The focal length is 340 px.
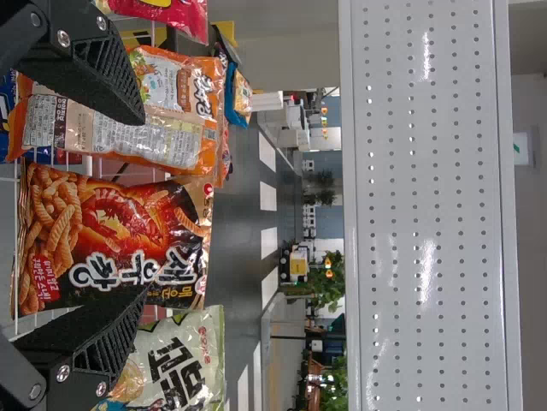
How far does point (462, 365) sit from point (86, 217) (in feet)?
1.46

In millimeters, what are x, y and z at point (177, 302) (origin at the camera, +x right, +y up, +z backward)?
(-121, -120, -406)

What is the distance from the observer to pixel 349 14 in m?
0.41

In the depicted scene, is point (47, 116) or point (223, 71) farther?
point (223, 71)

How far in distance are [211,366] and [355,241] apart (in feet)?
0.77

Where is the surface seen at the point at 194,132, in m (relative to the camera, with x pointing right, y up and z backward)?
(-0.100, 0.086, -0.405)

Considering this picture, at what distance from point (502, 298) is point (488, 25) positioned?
31.4 centimetres

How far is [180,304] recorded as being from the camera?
16.07 inches

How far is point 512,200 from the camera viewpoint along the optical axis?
377mm

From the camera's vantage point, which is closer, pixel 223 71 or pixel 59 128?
pixel 59 128

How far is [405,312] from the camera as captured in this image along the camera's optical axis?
0.39 m

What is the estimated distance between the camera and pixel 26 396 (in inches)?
3.59

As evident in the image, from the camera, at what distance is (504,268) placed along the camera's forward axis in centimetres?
37.6

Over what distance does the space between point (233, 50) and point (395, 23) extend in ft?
4.77

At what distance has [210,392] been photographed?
401 mm

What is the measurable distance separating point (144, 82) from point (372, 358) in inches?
16.22

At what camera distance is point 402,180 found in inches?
15.52

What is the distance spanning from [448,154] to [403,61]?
122 millimetres

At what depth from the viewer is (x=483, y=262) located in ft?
1.25

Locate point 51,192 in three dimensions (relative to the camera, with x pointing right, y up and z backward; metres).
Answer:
(-0.237, 0.012, -0.351)
